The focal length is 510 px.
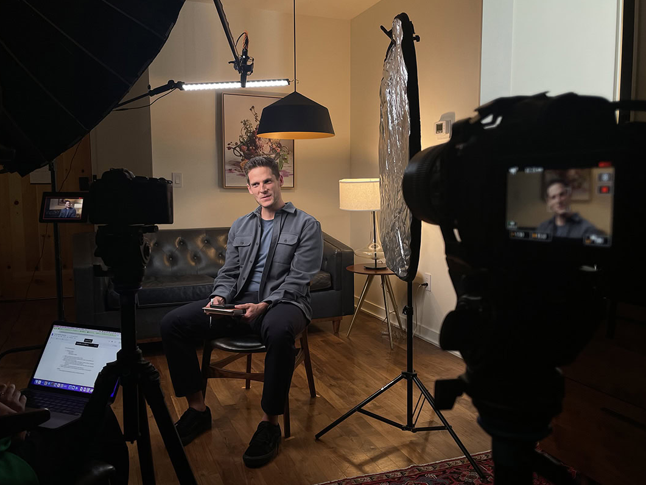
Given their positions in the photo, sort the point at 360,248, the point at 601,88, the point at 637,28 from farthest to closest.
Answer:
the point at 360,248, the point at 601,88, the point at 637,28

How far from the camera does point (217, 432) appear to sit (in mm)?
2200

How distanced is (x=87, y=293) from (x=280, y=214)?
4.74 ft

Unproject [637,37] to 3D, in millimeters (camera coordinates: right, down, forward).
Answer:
(963, -627, 1566)

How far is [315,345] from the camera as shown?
3.49m

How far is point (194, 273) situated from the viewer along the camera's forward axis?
3863mm

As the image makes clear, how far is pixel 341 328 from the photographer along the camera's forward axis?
3.98 m

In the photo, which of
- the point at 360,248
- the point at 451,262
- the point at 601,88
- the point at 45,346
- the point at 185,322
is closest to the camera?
the point at 451,262

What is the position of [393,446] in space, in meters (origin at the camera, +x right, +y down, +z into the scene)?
(0.28, 0.81, 2.05)

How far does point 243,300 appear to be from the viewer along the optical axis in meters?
2.38

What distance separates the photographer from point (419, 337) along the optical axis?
3703 millimetres

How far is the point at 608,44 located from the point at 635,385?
200 cm

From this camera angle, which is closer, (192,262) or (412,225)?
(412,225)

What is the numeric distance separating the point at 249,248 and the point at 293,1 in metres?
2.60

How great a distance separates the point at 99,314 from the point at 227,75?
7.29ft

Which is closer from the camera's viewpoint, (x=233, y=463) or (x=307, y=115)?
(x=233, y=463)

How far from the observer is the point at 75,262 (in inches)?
124

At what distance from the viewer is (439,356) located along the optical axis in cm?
328

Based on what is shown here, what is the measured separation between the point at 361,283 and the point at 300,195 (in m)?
0.96

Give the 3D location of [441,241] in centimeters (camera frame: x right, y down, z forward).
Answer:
(79, -1, 345)

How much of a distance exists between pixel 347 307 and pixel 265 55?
2257 mm

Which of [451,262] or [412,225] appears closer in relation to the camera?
[451,262]

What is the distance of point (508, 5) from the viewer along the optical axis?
9.36ft
